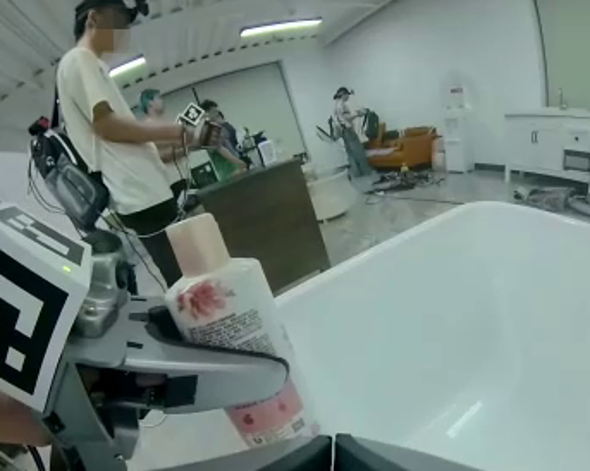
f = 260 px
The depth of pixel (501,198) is 2.007 m.
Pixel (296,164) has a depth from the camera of 1.216 m.
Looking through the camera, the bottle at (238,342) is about 0.153 m away.
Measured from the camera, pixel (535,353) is 0.444 m away.
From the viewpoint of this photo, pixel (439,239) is 0.559 m away.
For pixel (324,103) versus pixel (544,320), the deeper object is pixel (324,103).
